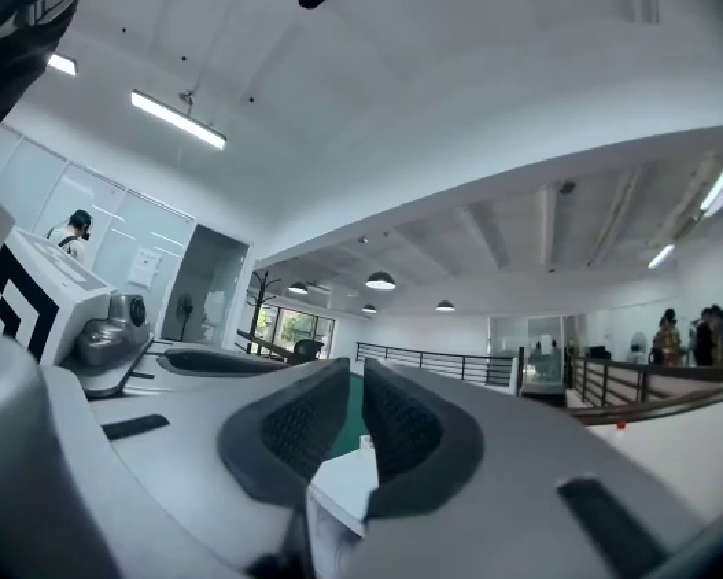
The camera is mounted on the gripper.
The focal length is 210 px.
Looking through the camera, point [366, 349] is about 24.4 feet away.
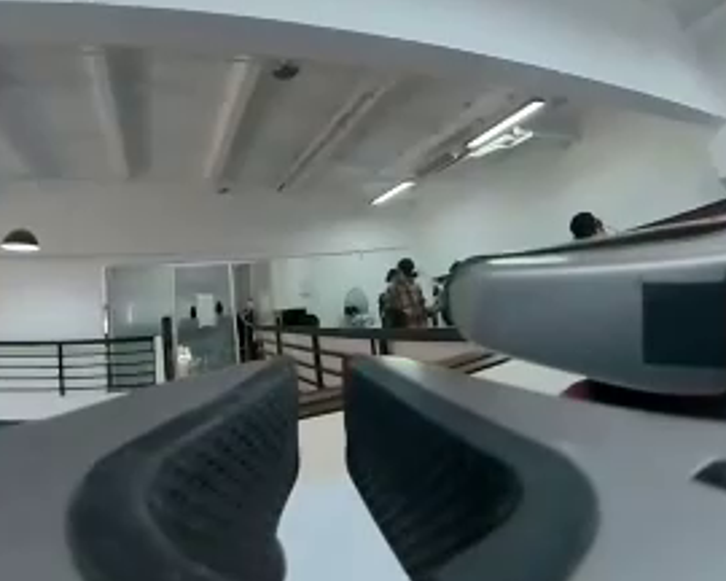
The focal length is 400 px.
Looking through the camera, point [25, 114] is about 9.5 feet away.
